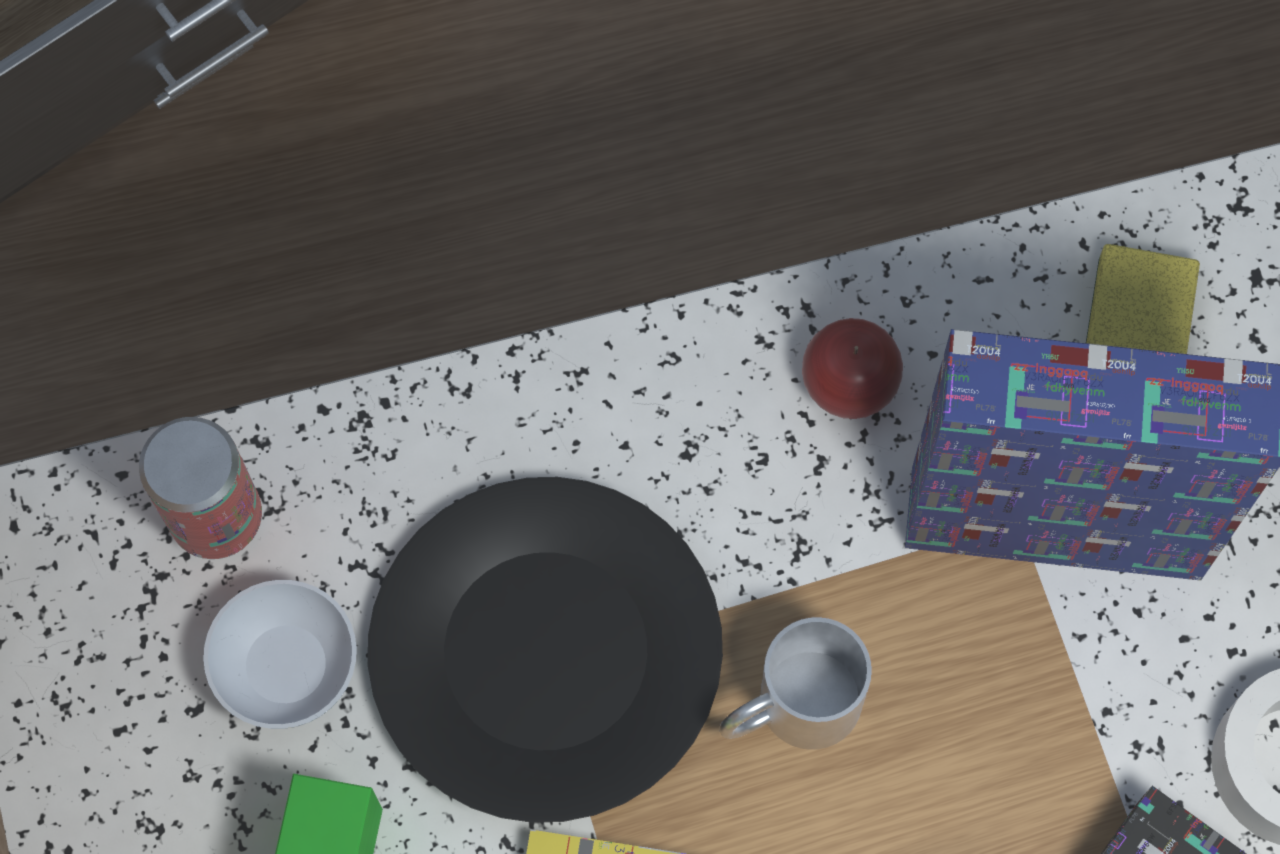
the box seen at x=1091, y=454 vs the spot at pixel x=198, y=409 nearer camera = the box seen at x=1091, y=454
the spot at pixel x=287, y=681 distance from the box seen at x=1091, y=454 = 0.58 m
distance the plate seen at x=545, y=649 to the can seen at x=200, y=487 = 0.26 m
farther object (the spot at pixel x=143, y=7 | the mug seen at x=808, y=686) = the spot at pixel x=143, y=7
